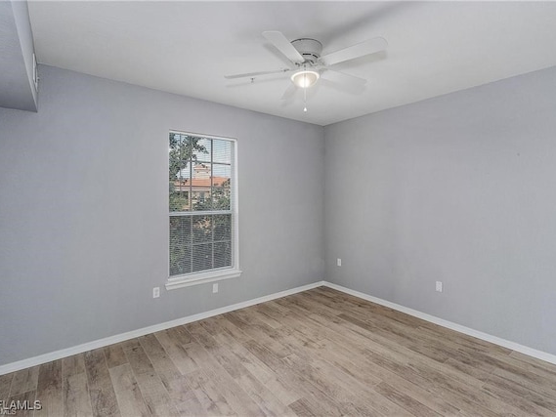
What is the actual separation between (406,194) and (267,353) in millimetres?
2532

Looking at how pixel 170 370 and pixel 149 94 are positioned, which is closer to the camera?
pixel 170 370

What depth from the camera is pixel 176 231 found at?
3450 millimetres

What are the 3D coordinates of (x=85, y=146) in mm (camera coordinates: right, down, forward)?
(-1848, -593, 2821)

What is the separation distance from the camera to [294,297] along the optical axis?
428cm

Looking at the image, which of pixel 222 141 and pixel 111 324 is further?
pixel 222 141

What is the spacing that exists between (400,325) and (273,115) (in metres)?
3.21

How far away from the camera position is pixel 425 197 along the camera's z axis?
3.48 meters

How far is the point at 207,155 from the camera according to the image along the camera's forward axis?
3.68 metres

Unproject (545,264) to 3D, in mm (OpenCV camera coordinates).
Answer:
(2466, 512, 2569)

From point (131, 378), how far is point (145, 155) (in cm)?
212

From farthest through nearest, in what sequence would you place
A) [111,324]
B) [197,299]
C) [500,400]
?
1. [197,299]
2. [111,324]
3. [500,400]

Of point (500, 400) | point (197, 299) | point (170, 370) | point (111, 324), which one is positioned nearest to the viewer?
point (500, 400)

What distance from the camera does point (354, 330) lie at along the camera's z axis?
3202 mm

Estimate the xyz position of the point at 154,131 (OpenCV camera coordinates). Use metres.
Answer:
(-1.35, -0.85, 3.20)

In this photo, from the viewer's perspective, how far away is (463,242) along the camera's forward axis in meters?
3.13

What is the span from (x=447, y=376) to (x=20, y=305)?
12.1ft

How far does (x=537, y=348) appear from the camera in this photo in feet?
8.58

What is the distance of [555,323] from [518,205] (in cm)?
110

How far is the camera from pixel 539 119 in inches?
102

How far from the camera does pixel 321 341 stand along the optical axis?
2986mm

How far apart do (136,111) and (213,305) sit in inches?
94.9

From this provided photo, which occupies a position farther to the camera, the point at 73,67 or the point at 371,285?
the point at 371,285
